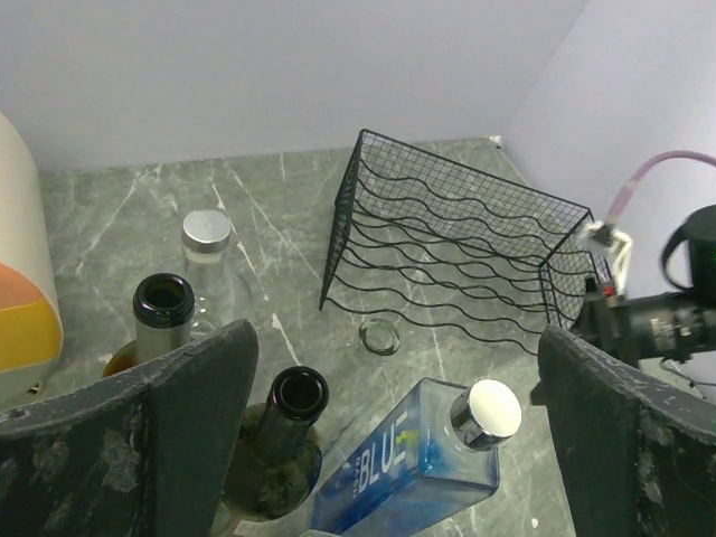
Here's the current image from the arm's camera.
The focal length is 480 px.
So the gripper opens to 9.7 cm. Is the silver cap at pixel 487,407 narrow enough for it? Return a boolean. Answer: True
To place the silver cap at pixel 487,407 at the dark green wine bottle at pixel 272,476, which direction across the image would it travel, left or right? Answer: Left.
